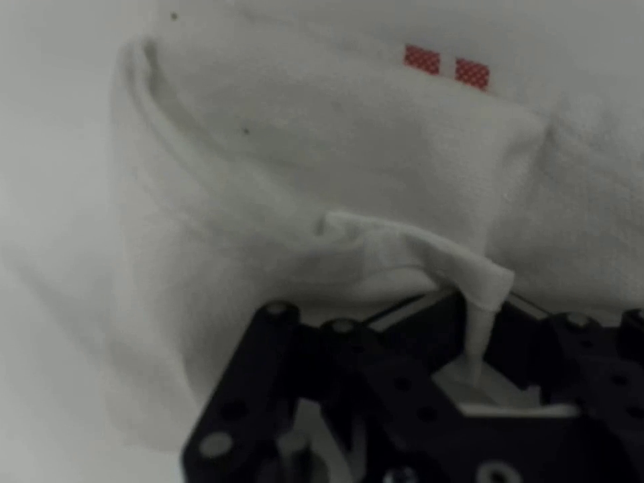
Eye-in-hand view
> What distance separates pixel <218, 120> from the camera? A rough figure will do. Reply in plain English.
Measured from the camera, pixel <218, 120> is 6 in away.
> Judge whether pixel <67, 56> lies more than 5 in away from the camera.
yep
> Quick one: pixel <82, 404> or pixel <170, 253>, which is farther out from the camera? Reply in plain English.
Of pixel <170, 253> and pixel <82, 404>, the more remote from the camera is pixel <82, 404>.
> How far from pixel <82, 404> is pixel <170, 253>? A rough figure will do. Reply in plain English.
The straight-line distance between pixel <170, 253> and pixel <82, 404> is 3 in.
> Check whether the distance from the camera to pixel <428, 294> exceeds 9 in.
nope
